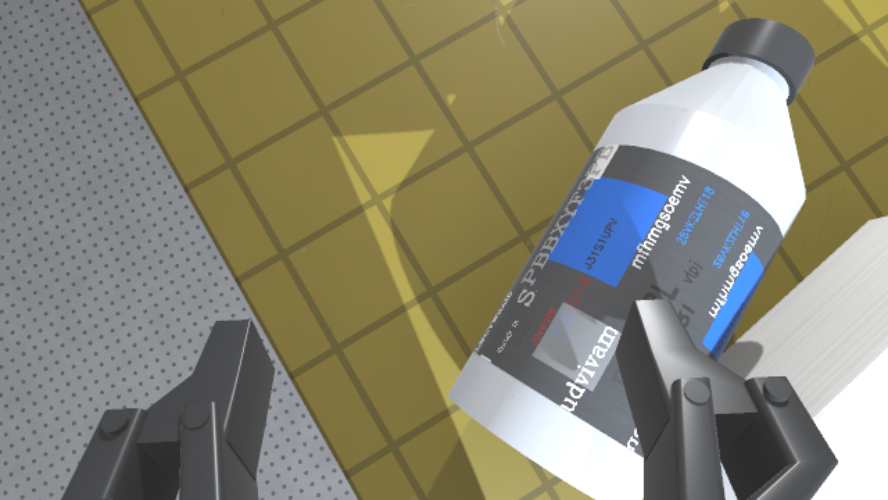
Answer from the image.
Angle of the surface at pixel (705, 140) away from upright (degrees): 73
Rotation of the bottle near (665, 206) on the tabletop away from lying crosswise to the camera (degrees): 58
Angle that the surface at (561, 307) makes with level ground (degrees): 38
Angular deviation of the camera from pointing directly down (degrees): 7
